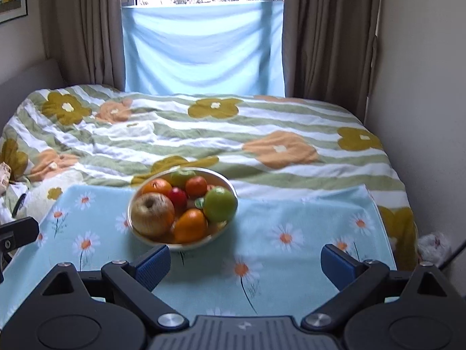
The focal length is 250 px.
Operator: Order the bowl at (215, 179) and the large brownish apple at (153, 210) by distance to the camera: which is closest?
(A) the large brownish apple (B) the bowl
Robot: A
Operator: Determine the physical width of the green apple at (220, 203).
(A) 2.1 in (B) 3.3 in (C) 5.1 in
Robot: A
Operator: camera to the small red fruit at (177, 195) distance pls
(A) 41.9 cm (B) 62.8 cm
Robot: A
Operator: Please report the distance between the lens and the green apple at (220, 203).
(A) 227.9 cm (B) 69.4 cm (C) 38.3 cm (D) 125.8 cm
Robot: C
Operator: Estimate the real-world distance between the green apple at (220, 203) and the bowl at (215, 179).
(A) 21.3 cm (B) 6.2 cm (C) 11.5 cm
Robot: C
